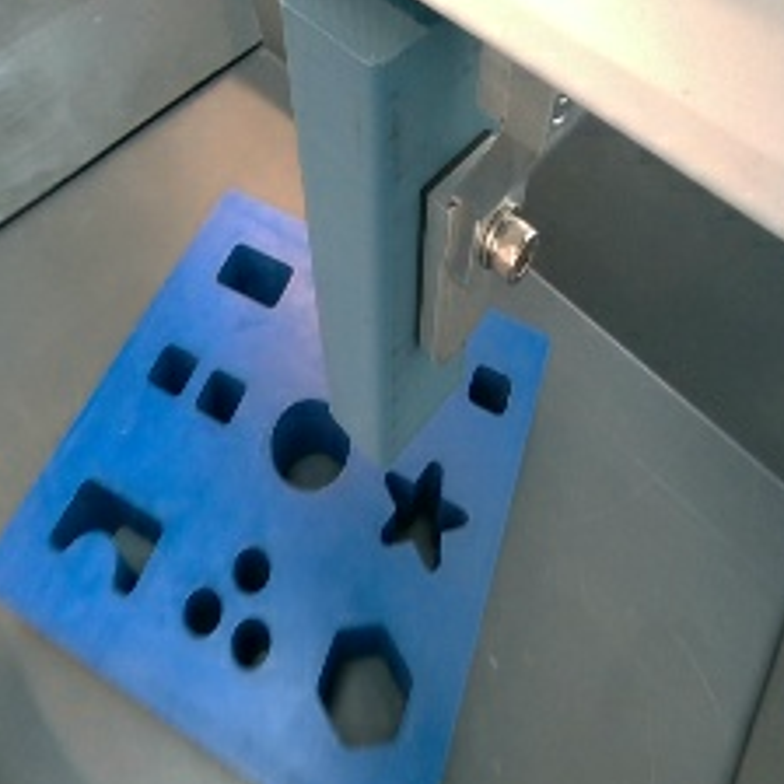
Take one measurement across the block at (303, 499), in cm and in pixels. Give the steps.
True size: about 22.4 cm
Edge pixels: (109, 375), (480, 614)
Size in pixels = sqrt((480 - 109)^2 + (614 - 375)^2) = 441 px
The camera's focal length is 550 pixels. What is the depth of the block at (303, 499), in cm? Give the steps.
Depth = focal length * true size / size in pixels = 550 * 22.4 / 441 = 27.9 cm
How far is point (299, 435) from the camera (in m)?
0.328
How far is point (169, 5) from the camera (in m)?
0.478
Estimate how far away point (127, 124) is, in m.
0.462
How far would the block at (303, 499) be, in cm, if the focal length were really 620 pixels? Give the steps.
Depth = focal length * true size / size in pixels = 620 * 22.4 / 441 = 31.5 cm
